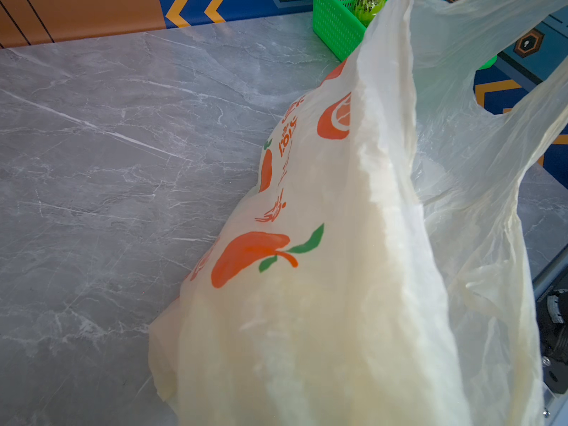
1. Of the surface at 33,241 and the surface at 40,349, which is a longer way from the camera?
surface at 33,241
2. From the camera, how far is the surface at 73,321? (Unit: inches)
10
3. how far away is the surface at 184,77 from the camera in this shot
(Unit: inches)
17
4. How far does the camera sit from the surface at 563,329? (Unit: inches)
11
5. Checking: how far is the surface at 230,140 from my camera right now? (Unit: inches)
15
6. Give me the range from the camera to the surface at 134,204. (Unit: inches)
12
7. If you measured straight from the surface at 563,329 to the surface at 33,241 with a ruler, what would you get? (Unit: inches)
25
